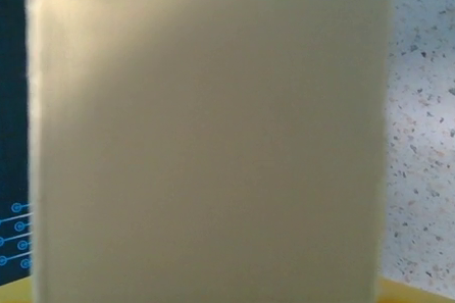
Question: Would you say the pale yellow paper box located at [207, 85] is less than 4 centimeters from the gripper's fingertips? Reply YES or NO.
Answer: NO

